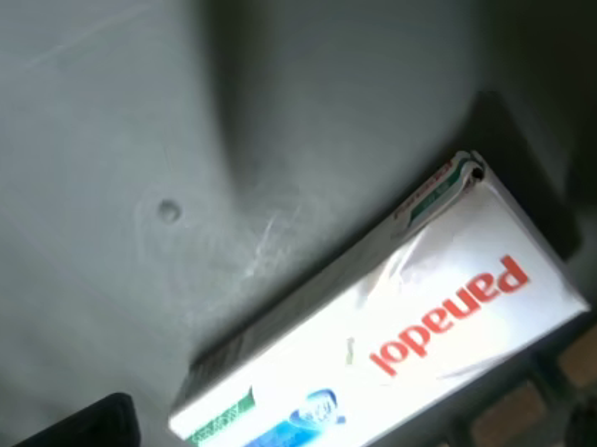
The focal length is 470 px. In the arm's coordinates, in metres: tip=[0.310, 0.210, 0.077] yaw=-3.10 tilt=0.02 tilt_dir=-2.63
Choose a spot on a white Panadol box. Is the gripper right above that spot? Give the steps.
White Panadol box: pixel (386, 342)
Where the gripper would land: (342, 321)
Error right in the picture ≈ 0.012 m
Error up in the picture ≈ -0.006 m
Picture right, in the arm's axes = (cos(yaw), sin(yaw)) = (cos(-3.10), sin(-3.10)) = (-0.999, -0.042)
Picture up, in the arm's axes = (-sin(yaw), cos(yaw)) = (0.042, -0.999)
Move = error right × picture right + error up × picture up = 0.012 × (-0.999, -0.042) + (-0.006) × (0.042, -0.999) = (-0.012, 0.005) m
Target = tip + move = (0.310, 0.210) + (-0.012, 0.005) = (0.298, 0.215) m
Length of the move = √((-0.012)² + 0.005²) = 0.013 m
Lined up (within 0.02 m)? 0.013 < 0.02, so yes
